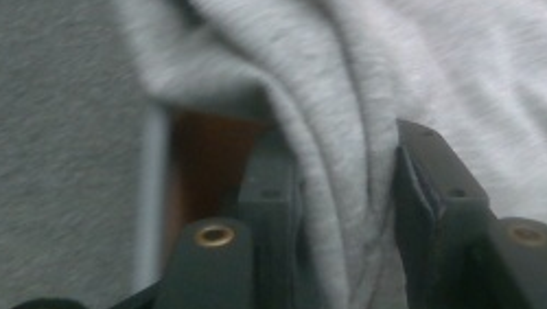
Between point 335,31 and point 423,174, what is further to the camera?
point 335,31

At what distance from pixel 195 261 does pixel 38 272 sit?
2.798 ft

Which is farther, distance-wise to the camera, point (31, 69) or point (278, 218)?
point (31, 69)

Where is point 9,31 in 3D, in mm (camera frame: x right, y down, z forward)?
(-526, -246, 962)

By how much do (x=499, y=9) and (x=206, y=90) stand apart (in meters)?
0.142

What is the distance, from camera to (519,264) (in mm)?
63

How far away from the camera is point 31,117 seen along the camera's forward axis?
900 mm

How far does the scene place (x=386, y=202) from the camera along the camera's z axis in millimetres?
94

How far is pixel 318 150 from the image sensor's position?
0.095 meters

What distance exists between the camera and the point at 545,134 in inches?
6.51

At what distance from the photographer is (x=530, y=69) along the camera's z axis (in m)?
0.177

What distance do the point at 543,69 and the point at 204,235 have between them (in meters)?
0.162

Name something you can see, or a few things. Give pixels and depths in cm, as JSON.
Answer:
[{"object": "grey cloth", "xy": [348, 154], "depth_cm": 9.4}]

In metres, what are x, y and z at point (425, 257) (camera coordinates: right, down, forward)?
(0.025, 0.017, 0.077)

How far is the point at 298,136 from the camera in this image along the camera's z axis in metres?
0.094

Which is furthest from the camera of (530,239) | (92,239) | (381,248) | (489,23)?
(92,239)

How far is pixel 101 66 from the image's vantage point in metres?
0.946

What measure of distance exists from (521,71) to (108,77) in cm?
87.6
